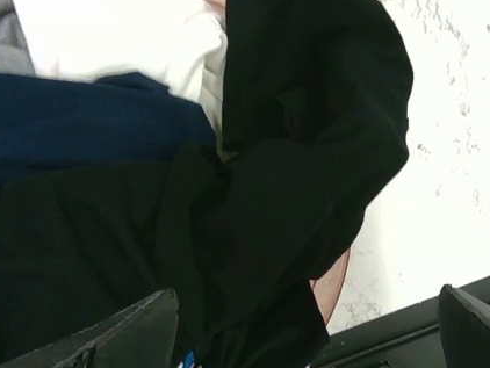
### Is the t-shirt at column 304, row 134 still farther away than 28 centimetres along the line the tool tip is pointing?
No

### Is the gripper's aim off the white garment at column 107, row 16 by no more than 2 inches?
No

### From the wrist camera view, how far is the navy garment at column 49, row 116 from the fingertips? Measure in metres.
0.173

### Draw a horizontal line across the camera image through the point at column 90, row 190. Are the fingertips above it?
No

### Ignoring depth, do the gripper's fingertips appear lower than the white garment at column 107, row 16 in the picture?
Yes

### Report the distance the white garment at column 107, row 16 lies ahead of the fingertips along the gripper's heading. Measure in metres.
0.179

